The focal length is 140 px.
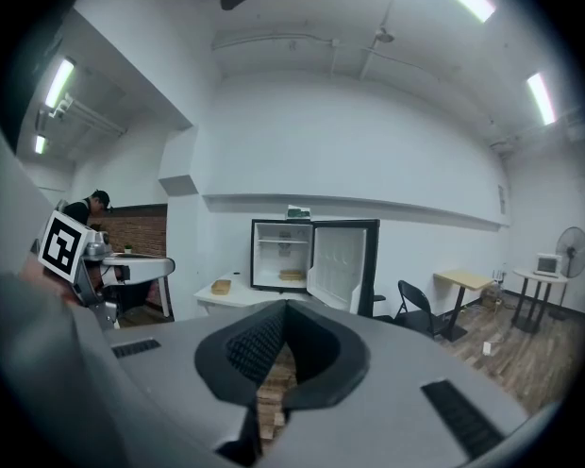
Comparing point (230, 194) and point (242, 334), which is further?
point (230, 194)

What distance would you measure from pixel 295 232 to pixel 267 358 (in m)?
1.036

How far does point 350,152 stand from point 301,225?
0.872m

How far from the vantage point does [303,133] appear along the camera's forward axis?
1.139 m

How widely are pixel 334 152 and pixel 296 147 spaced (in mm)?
340

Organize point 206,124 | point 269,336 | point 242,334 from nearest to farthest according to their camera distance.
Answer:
point 242,334, point 269,336, point 206,124

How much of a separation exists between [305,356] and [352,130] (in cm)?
162.0

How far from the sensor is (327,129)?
1140mm

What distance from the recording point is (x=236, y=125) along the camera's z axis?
1129mm

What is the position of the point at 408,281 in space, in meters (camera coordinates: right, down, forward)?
(1.285, 0.532, 1.292)

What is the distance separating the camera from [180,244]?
1.157m

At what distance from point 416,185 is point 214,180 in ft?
6.507

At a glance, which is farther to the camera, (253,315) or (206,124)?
(206,124)

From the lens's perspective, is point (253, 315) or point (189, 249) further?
point (189, 249)

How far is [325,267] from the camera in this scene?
2.457 ft

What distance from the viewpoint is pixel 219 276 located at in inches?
52.72

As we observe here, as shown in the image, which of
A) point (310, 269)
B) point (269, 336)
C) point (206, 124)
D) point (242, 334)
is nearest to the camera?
point (242, 334)

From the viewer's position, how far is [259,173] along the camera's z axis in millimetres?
1147

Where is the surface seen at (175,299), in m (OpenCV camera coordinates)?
(-1.228, 0.698, 1.173)

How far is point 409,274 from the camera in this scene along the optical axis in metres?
1.292

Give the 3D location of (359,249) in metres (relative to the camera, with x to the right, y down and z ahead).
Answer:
(0.279, 0.066, 0.565)

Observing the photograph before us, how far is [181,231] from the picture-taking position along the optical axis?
1155 mm

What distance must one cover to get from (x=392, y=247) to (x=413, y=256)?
332 millimetres
